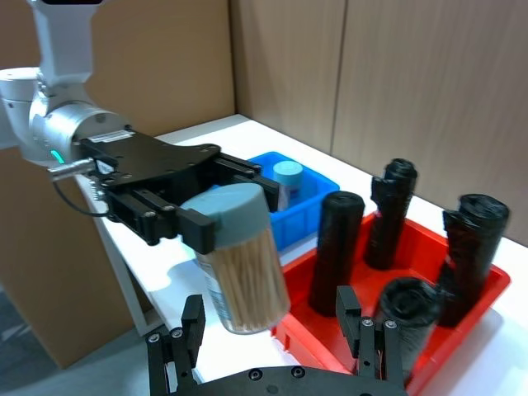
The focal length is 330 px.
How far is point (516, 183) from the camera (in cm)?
48.5
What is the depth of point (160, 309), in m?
0.420
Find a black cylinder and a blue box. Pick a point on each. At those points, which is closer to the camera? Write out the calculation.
Black cylinder: pixel (341, 214), depth ≈ 32.1 cm
Blue box: pixel (292, 224), depth ≈ 48.5 cm
Comparison: 32.1 < 48.5
Closer: black cylinder
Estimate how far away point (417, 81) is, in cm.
54.5
